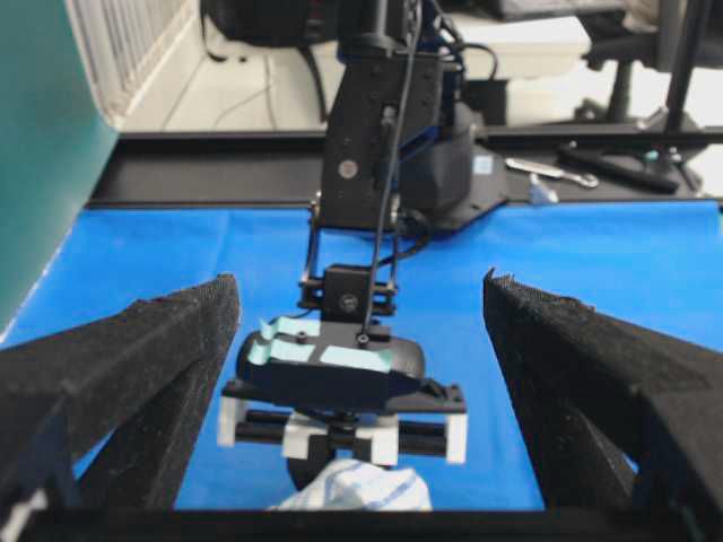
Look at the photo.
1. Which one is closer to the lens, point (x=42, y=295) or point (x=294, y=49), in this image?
Point (x=42, y=295)
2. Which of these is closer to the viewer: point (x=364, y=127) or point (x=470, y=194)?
Point (x=364, y=127)
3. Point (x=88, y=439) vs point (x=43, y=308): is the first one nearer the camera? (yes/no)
Yes
